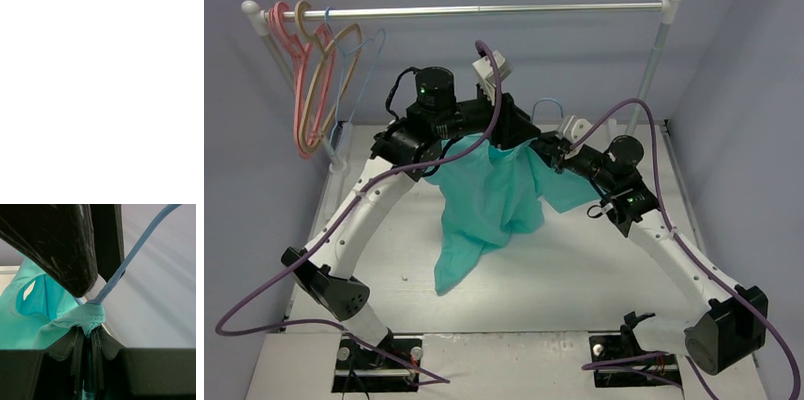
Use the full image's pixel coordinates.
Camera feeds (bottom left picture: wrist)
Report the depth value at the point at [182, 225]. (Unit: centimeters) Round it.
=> 49 cm or so.
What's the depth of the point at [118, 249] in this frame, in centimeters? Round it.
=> Estimated at 11 cm.
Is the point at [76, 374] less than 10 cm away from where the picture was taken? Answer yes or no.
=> yes
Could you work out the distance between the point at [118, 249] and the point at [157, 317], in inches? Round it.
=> Around 21 in, point to point.
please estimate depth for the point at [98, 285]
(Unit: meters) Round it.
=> Roughly 0.80 m.
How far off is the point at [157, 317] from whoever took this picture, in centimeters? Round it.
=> Around 58 cm.
